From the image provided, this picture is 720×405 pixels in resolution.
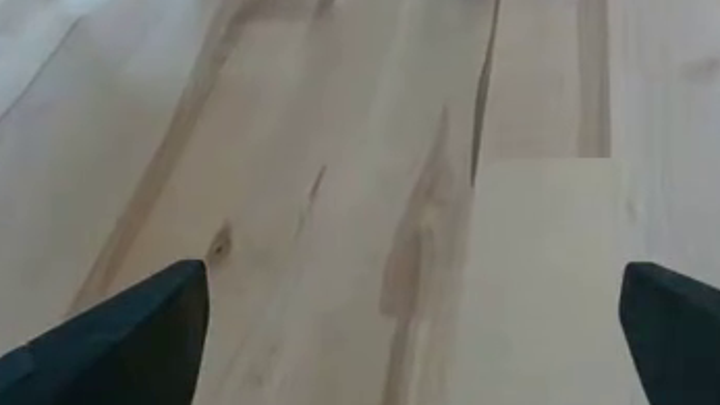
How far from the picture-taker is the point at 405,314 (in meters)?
0.198

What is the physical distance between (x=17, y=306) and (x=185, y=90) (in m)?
0.114

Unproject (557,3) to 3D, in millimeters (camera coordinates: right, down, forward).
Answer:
(82, -83, 277)

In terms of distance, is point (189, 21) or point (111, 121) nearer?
point (111, 121)

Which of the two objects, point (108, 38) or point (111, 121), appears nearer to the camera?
point (111, 121)

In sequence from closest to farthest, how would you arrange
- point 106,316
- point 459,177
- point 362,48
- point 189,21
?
1. point 106,316
2. point 459,177
3. point 362,48
4. point 189,21

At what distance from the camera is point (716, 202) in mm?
198

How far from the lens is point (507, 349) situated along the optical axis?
183 millimetres

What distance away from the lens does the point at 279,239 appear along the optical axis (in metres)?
0.228

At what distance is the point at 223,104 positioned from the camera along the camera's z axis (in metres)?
0.283

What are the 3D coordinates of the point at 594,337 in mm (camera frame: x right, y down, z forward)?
(62, 36, 180)

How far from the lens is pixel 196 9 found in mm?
342

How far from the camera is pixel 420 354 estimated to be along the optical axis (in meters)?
0.188

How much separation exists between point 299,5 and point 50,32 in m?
0.147

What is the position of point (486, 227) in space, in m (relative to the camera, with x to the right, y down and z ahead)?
(0.040, 0.008, 0.211)

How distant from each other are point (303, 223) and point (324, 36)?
0.354ft

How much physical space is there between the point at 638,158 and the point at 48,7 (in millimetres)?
333

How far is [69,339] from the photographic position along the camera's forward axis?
0.251 feet

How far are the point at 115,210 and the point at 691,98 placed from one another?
211 millimetres

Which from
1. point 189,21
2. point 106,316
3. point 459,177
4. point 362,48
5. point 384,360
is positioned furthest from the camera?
point 189,21

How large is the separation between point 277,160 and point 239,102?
0.044 meters

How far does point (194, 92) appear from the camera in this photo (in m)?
0.295
